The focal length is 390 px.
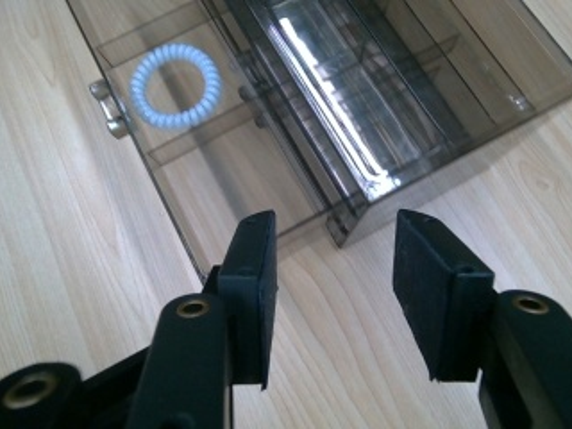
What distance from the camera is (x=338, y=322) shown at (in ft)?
0.85

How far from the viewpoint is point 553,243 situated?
10.64 inches

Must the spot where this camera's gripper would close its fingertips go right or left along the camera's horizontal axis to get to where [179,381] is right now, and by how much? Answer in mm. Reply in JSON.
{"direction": "left", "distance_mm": 28}

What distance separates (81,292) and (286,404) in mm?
155

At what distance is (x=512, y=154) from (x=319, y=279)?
0.581 feet

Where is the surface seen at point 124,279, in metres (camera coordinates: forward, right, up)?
(0.267, -0.109, -0.044)

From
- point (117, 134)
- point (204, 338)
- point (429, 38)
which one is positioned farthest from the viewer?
point (429, 38)

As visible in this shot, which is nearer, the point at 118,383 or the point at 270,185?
the point at 118,383

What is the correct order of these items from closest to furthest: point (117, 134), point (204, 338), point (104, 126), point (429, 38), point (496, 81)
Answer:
point (204, 338) < point (117, 134) < point (496, 81) < point (429, 38) < point (104, 126)

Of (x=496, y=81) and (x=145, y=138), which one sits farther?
(x=496, y=81)

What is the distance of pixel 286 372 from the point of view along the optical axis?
251 mm

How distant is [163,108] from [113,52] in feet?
0.21

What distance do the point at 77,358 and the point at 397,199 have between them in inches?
8.77

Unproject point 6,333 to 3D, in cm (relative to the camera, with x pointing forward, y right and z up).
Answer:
(25.8, -18.1, -7.7)

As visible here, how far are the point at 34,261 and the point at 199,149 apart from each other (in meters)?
0.14

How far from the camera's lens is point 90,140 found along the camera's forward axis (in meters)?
0.29

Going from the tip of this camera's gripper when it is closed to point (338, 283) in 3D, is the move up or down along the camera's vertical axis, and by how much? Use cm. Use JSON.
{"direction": "down", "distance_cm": 4.1}

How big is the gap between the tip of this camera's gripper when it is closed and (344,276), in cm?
16.1

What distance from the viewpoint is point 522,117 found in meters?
0.18

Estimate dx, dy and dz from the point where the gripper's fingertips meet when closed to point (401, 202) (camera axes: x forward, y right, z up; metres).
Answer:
(0.098, 0.049, 0.013)

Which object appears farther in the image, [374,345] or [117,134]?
[374,345]

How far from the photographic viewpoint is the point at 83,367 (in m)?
0.25

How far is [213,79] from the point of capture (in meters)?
0.22

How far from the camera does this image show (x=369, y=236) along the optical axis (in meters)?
0.27

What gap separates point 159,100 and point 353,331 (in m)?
0.22

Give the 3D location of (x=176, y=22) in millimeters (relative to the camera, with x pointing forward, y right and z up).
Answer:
(320, -89, 157)

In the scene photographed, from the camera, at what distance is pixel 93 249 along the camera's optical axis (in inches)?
10.72
